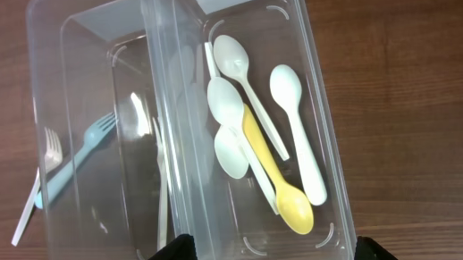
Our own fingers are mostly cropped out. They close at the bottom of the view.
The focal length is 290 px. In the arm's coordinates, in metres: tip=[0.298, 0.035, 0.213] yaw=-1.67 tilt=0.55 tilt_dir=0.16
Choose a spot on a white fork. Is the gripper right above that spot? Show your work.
White fork: pixel (54, 155)
Where the gripper would land: (306, 197)
Offset right in the picture ≈ -0.331 m
Offset up in the picture ≈ 0.045 m
Picture right, in the arm's axes = (cos(yaw), sin(yaw)) = (cos(-1.67), sin(-1.67)) = (-0.099, -0.995)
Picture up, in the arm's axes = (-sin(yaw), cos(yaw)) = (0.995, -0.099)
Move = offset right · picture right + offset up · picture up = -0.331 · (-0.099, -0.995) + 0.045 · (0.995, -0.099) = (0.078, 0.325) m
Goal = tip + move = (0.298, 0.035) + (0.078, 0.325) = (0.376, 0.360) m
Distance to move = √(0.078² + 0.325²) = 0.334 m
Lined up (within 0.02 m)? 0.334 ≥ 0.02, so no
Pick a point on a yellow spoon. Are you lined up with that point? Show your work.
Yellow spoon: pixel (293, 205)
Where the gripper would land: (306, 197)
Offset right in the picture ≈ -0.013 m
Offset up in the picture ≈ -0.008 m
Picture right, in the arm's axes = (cos(yaw), sin(yaw)) = (cos(-1.67), sin(-1.67)) = (-0.099, -0.995)
Picture up, in the arm's axes = (-sin(yaw), cos(yaw)) = (0.995, -0.099)
Move = offset right · picture right + offset up · picture up = -0.013 · (-0.099, -0.995) + (-0.008) · (0.995, -0.099) = (-0.007, 0.014) m
Goal = tip + move = (0.298, 0.035) + (-0.007, 0.014) = (0.291, 0.049) m
Distance to move = √((-0.007)² + 0.014²) = 0.016 m
Lined up (within 0.02 m)? 0.016 < 0.02, so yes
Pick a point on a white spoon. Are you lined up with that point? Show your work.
White spoon: pixel (283, 81)
Where the gripper would land: (306, 197)
Offset right in the picture ≈ -0.023 m
Offset up in the picture ≈ 0.122 m
Picture right, in the arm's axes = (cos(yaw), sin(yaw)) = (cos(-1.67), sin(-1.67)) = (-0.099, -0.995)
Picture up, in the arm's axes = (-sin(yaw), cos(yaw)) = (0.995, -0.099)
Move = offset right · picture right + offset up · picture up = -0.023 · (-0.099, -0.995) + 0.122 · (0.995, -0.099) = (0.124, 0.011) m
Goal = tip + move = (0.298, 0.035) + (0.124, 0.011) = (0.422, 0.046) m
Distance to move = √(0.124² + 0.011²) = 0.124 m
Lined up (within 0.02 m)? 0.124 ≥ 0.02, so no
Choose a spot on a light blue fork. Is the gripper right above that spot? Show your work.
Light blue fork: pixel (99, 130)
Where the gripper would land: (306, 197)
Offset right in the picture ≈ -0.264 m
Offset up in the picture ≈ 0.078 m
Picture right, in the arm's axes = (cos(yaw), sin(yaw)) = (cos(-1.67), sin(-1.67)) = (-0.099, -0.995)
Picture up, in the arm's axes = (-sin(yaw), cos(yaw)) = (0.995, -0.099)
Move = offset right · picture right + offset up · picture up = -0.264 · (-0.099, -0.995) + 0.078 · (0.995, -0.099) = (0.104, 0.255) m
Goal = tip + move = (0.298, 0.035) + (0.104, 0.255) = (0.402, 0.290) m
Distance to move = √(0.104² + 0.255²) = 0.275 m
Lined up (within 0.02 m)? 0.275 ≥ 0.02, so no
